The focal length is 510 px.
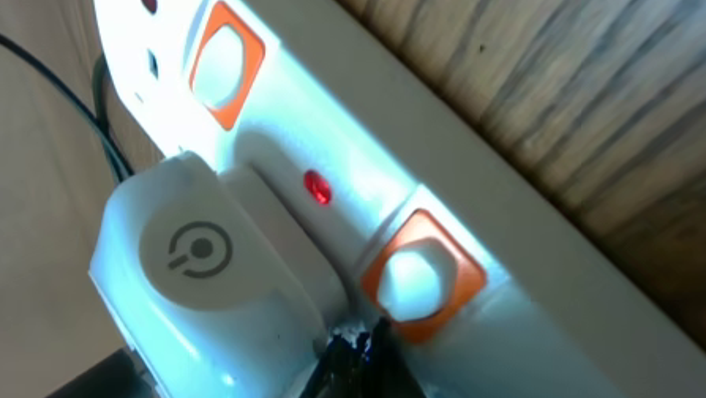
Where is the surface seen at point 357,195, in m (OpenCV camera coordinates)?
(0.001, -0.001, 0.086)

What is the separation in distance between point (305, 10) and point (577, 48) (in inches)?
1.98

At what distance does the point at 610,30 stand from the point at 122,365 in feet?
0.303

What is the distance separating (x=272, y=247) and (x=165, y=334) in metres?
0.021

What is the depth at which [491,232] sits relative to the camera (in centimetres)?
7.8

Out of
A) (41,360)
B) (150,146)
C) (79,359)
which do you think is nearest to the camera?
(150,146)

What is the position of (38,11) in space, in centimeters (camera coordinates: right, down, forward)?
(-17.6, -10.5, 28.9)

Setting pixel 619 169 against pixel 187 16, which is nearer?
pixel 619 169

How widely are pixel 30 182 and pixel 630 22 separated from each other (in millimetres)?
624

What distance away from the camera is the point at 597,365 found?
7.0cm

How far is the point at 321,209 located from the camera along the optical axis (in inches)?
3.63

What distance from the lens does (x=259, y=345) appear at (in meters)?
0.079

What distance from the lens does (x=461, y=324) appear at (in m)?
0.082

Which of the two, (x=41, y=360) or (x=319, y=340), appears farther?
(x=41, y=360)

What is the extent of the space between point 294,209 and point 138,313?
0.104 ft

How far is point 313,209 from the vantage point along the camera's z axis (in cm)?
9.4

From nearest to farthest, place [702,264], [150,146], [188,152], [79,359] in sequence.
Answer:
[702,264] → [188,152] → [150,146] → [79,359]

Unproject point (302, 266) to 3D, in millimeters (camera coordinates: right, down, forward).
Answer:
(-8, 11, 87)

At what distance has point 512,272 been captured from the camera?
0.248 ft

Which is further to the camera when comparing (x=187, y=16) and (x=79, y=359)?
(x=79, y=359)

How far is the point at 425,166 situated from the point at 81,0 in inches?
8.21

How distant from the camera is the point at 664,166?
0.225ft

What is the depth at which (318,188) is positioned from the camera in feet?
0.300
